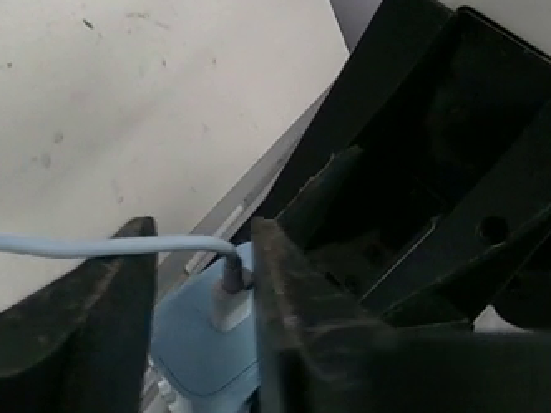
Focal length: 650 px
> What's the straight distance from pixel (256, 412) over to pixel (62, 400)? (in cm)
around 10.9 cm
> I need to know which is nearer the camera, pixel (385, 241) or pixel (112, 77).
pixel (385, 241)
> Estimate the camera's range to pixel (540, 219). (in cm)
around 17.6 cm
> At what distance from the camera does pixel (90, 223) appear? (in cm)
around 37.6 cm
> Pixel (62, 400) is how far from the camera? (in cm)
around 6.8 cm
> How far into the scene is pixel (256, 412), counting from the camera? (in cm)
around 17.0 cm
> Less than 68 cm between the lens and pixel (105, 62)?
yes
